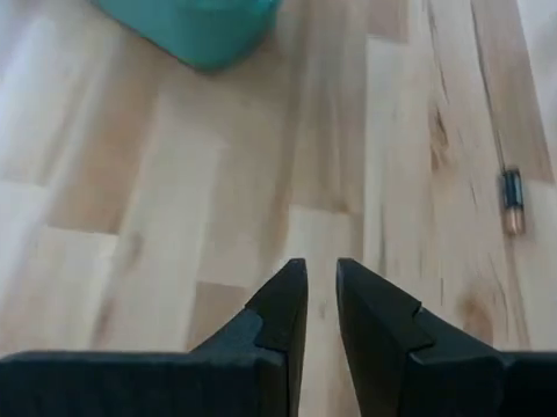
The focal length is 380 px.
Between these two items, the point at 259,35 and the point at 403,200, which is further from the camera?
the point at 259,35

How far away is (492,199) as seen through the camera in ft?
0.75

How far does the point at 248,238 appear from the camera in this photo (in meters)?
0.20

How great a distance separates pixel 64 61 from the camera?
0.23 metres

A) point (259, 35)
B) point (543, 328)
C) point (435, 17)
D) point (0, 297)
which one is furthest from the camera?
point (435, 17)

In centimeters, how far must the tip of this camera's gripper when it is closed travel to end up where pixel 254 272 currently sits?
9.1

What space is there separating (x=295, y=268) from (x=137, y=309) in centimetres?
11.7

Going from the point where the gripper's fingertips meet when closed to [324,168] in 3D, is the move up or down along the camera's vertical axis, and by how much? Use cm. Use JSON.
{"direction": "up", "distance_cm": 4.4}

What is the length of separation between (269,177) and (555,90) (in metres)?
0.23

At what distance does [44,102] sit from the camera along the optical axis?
220 mm

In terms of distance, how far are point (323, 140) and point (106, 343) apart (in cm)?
16.0

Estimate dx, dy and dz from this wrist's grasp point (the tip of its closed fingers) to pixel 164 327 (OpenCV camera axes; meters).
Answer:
(-0.069, 0.037, 0.072)

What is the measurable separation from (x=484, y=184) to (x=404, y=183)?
54mm

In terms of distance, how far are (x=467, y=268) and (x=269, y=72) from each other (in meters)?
0.17

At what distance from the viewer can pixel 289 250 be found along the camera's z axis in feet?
0.66

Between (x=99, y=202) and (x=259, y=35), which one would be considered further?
(x=259, y=35)

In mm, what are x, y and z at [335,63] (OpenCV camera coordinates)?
(39, -100, 257)

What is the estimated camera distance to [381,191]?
0.730 feet

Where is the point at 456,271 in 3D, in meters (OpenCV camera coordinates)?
(0.101, 0.036, 0.208)

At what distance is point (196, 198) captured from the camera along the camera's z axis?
8.18 inches

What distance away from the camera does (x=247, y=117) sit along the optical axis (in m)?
0.23

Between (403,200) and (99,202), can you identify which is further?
(403,200)

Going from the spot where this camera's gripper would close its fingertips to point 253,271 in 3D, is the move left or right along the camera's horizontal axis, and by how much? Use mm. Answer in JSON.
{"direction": "left", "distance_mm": 27}

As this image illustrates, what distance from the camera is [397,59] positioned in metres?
0.27

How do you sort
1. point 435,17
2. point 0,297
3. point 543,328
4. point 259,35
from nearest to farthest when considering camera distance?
1. point 0,297
2. point 543,328
3. point 259,35
4. point 435,17

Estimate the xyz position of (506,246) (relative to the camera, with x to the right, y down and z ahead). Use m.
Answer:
(0.136, 0.022, 0.218)

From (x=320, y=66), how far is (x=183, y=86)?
92 mm
